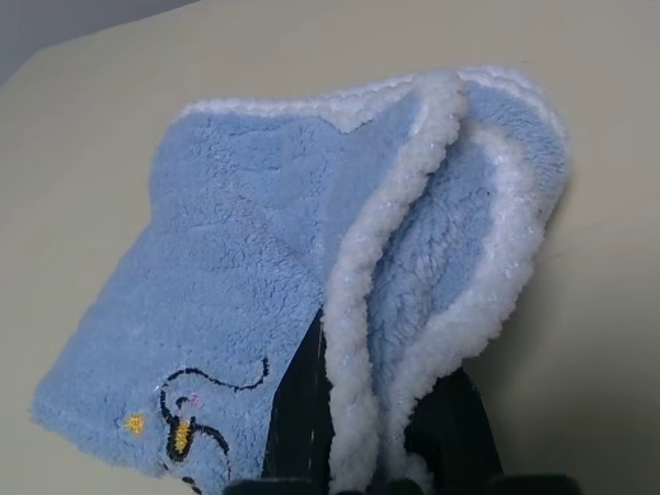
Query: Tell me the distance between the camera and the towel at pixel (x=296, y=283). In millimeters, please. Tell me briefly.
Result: 136mm, roughly.
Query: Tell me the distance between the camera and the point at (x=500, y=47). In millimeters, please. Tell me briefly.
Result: 249mm, roughly.
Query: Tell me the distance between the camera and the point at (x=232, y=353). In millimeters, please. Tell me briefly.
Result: 130mm, roughly.
